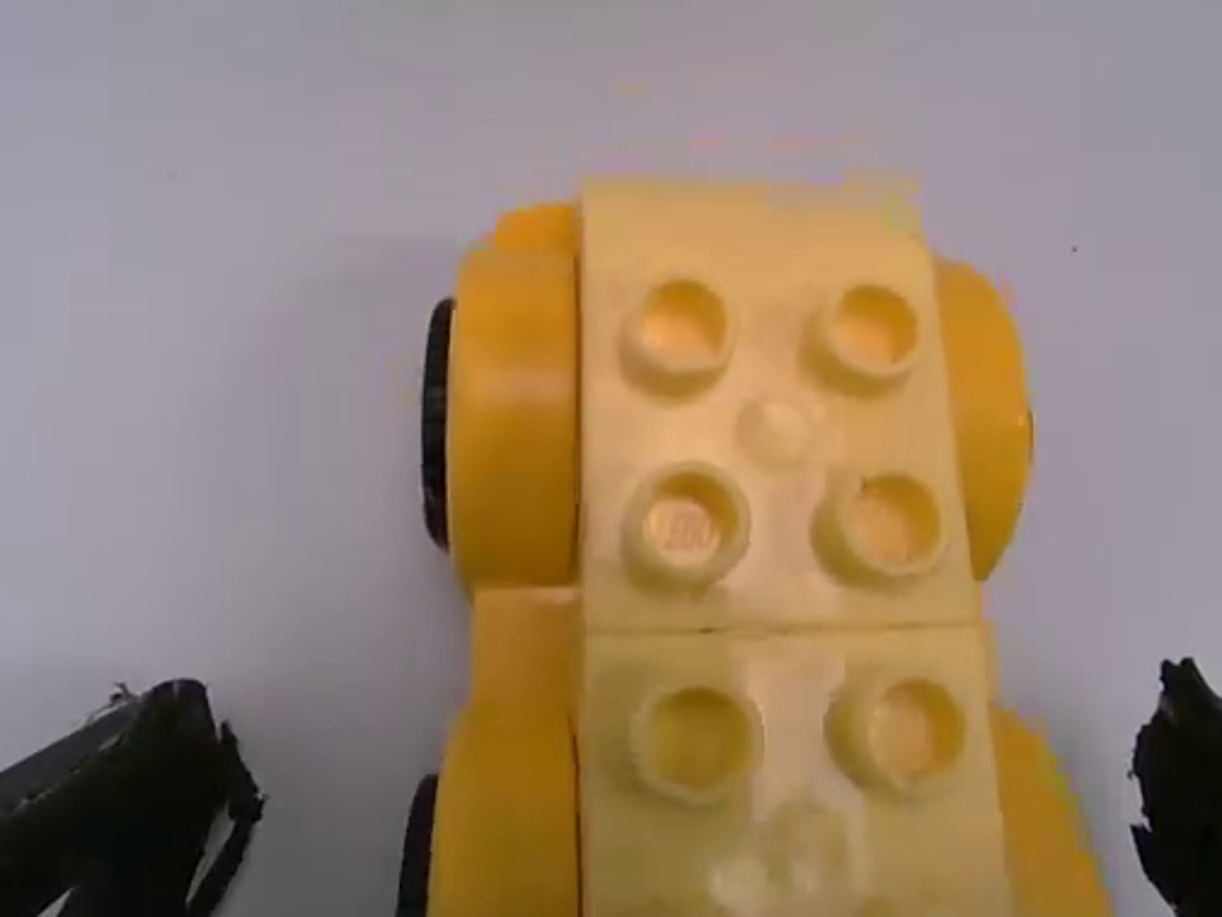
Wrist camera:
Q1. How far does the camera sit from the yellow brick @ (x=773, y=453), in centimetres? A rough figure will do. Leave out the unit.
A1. 8

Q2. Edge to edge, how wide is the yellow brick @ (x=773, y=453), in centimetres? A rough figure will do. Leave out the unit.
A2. 3

